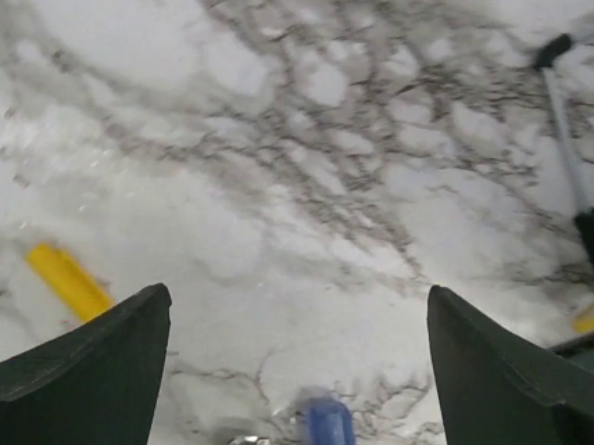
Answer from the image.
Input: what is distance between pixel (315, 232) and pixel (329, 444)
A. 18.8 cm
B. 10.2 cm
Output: B
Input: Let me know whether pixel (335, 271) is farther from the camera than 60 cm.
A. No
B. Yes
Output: A
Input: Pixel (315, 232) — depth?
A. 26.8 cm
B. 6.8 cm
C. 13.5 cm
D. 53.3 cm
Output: A
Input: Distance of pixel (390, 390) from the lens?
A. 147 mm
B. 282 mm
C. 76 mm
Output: B
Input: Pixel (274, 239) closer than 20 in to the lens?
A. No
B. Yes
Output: B
